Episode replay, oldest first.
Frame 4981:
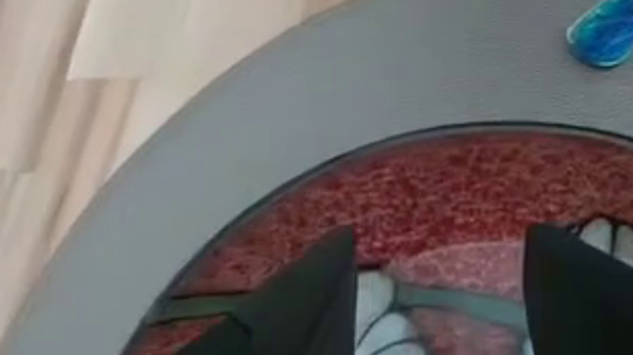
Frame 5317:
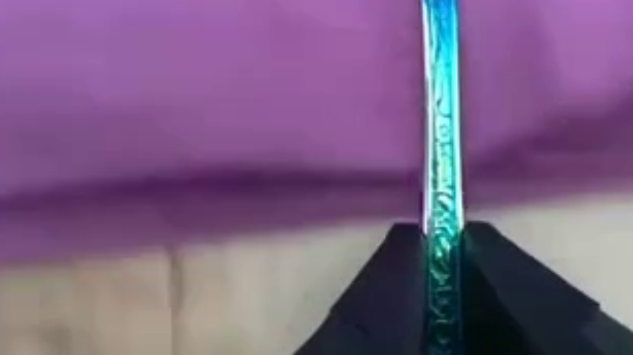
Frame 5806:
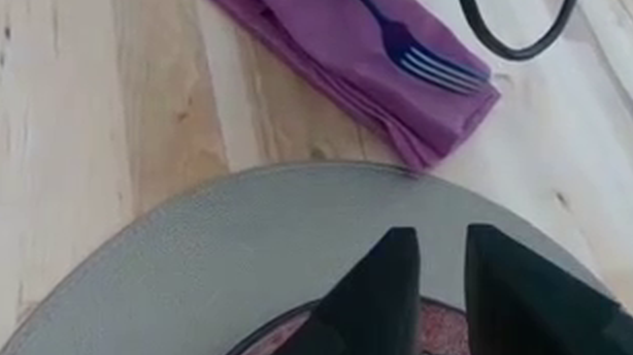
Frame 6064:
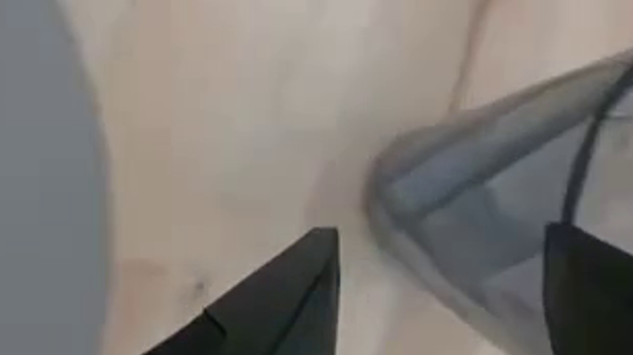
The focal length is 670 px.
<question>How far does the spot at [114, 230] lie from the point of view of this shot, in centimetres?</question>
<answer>24.7 centimetres</answer>
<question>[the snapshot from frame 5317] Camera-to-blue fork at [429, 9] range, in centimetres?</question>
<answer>10.7 centimetres</answer>
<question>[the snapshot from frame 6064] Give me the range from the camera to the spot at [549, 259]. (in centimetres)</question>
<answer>9.8 centimetres</answer>
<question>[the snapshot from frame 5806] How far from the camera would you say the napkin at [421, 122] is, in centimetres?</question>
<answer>36.6 centimetres</answer>
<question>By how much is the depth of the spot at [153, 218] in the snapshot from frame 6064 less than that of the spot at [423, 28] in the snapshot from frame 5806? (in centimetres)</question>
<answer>16.1 centimetres</answer>
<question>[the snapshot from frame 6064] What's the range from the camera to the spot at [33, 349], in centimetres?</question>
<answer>24.2 centimetres</answer>
